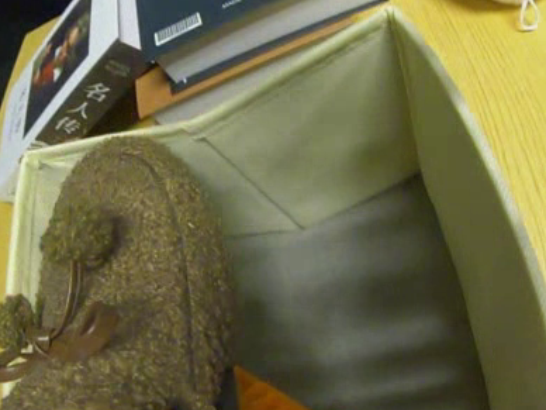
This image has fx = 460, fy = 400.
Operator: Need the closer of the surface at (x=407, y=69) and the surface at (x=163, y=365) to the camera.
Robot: The surface at (x=163, y=365)
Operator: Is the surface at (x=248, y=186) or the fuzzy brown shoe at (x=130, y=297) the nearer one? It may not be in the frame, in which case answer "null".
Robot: The fuzzy brown shoe at (x=130, y=297)
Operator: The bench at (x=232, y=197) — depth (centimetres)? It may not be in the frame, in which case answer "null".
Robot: null
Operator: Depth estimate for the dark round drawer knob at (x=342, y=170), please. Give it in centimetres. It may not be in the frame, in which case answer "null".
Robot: null
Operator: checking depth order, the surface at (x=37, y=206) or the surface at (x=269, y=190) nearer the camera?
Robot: The surface at (x=37, y=206)
